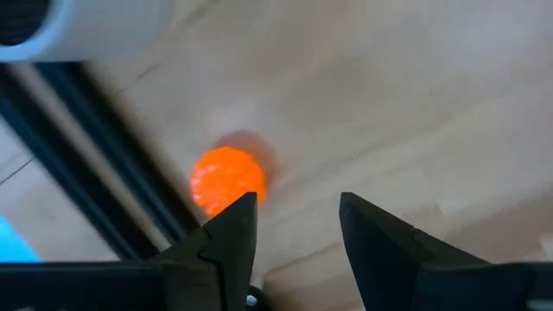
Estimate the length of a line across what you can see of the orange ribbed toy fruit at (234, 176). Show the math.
Real span ≈ 4.7 cm
Opposite edges: (191, 188), (262, 169)
Span in the image = √((262 − 191)² + (188 − 169)²) = 73 px
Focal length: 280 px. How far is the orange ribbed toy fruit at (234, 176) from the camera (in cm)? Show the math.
Distance from the camera = focal length × real span / span in the image = 280 × 4.7 / 73 = 18.0 cm
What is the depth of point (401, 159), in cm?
18.5
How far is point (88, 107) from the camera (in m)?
0.192
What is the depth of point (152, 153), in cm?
21.1
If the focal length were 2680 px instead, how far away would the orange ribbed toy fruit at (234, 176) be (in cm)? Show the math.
Distance from the camera = focal length × real span / span in the image = 2680 × 4.7 / 73 = 172.5 cm
